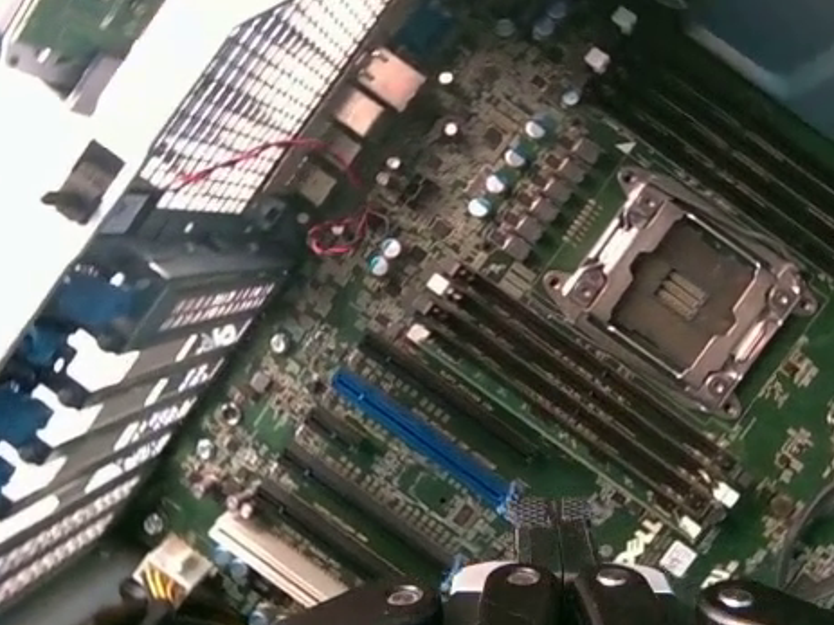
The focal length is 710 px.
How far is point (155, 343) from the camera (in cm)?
22.3
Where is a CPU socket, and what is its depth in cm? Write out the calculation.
Pixel: (683, 290)
Edges: (604, 234), (762, 348)
Size in the image = √((762 - 604)² + (348 - 234)²) = 195 px
True size ≈ 8.3 cm
Distance = focal length × true size / size in the image = 710 × 8.3 / 195 = 30.2 cm
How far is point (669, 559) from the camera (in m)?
0.310
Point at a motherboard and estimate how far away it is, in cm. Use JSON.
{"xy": [602, 285], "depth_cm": 30.6}
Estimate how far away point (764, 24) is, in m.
0.259
